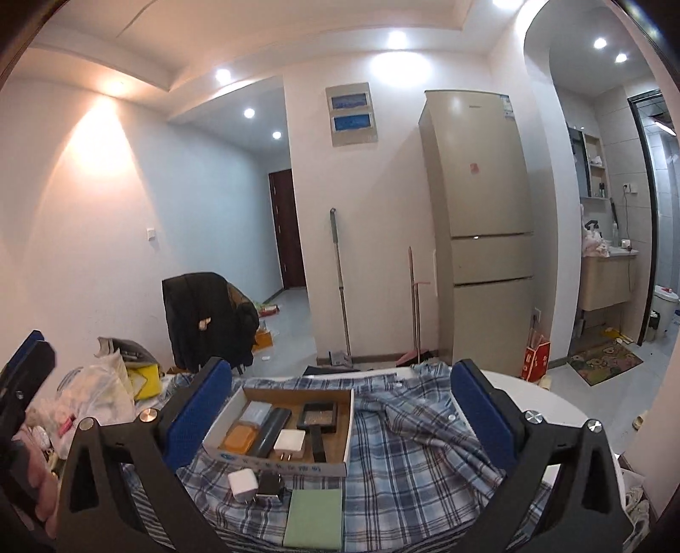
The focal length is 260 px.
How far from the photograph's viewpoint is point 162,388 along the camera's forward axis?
20.07 inches

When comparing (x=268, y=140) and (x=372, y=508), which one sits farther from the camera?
(x=268, y=140)

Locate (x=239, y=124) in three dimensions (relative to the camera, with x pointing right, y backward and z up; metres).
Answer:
(-1.197, -2.544, 1.916)

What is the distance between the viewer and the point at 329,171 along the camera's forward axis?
67.17 inches

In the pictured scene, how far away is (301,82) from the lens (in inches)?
61.27

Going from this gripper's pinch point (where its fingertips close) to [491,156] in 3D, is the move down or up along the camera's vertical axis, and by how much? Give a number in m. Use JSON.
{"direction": "up", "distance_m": 0.705}

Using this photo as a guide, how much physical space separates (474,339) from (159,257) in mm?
2447

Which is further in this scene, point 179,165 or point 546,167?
point 179,165

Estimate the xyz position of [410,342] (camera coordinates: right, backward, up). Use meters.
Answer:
(0.532, -1.867, -0.434)

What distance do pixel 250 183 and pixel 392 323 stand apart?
314.2cm

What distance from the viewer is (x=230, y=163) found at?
3094 mm

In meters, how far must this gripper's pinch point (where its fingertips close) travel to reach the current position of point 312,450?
0.293

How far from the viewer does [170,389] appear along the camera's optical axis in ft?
1.665

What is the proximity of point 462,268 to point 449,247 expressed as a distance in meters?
0.130

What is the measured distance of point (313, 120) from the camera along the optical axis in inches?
64.04

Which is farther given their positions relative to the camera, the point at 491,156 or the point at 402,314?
the point at 402,314

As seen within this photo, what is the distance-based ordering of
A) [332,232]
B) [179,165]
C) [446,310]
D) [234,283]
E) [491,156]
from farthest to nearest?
[234,283]
[179,165]
[332,232]
[446,310]
[491,156]

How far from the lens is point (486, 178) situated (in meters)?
1.114

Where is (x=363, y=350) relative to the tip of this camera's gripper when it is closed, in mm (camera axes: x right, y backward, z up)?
(184, -1814, -465)

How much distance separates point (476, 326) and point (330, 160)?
4.686 feet

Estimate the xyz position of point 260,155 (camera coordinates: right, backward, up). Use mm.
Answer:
(-1353, -3972, 2217)

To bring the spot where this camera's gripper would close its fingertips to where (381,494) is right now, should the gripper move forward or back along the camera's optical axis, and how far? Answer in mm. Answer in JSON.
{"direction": "forward", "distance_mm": 130}

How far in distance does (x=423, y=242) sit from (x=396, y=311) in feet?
1.725

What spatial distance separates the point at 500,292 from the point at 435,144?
87.2 centimetres

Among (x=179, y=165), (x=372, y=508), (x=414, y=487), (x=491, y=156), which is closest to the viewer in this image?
(x=372, y=508)

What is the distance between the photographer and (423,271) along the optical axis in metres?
1.747

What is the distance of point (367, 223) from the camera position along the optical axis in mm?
1745
